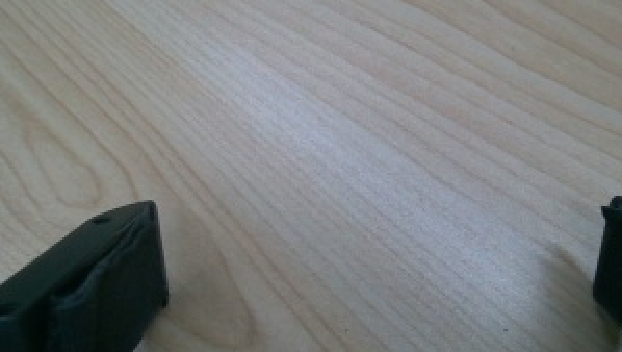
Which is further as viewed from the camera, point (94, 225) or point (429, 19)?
point (429, 19)

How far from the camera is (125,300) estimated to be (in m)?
0.072

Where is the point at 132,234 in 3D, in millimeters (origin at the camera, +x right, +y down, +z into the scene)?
(-29, 9, 75)

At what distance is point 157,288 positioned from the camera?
3.36 inches

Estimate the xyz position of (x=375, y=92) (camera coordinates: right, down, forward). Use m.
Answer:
(0.018, -0.022, 0.120)

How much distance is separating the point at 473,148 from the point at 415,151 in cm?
1.5

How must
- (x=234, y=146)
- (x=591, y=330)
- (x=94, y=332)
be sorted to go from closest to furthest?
(x=94, y=332) → (x=591, y=330) → (x=234, y=146)

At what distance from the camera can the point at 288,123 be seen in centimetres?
11.7

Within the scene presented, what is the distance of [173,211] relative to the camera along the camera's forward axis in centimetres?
10.8

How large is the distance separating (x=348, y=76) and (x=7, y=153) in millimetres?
89

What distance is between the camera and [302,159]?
112 mm

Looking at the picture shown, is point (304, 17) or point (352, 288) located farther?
point (304, 17)

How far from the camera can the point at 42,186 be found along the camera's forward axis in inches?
4.45

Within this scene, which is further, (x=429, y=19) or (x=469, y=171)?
(x=429, y=19)

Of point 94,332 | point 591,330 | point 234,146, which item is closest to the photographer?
point 94,332

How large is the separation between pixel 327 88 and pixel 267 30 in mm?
28

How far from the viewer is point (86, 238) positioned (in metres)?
0.072

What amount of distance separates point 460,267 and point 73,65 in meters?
0.116

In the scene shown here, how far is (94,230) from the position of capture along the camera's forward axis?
2.92 inches

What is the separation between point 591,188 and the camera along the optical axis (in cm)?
10.4

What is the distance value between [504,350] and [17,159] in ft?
0.401

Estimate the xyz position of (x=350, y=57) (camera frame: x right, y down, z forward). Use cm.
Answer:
(1.1, -3.3, 12.7)

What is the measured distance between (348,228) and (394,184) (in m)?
0.016
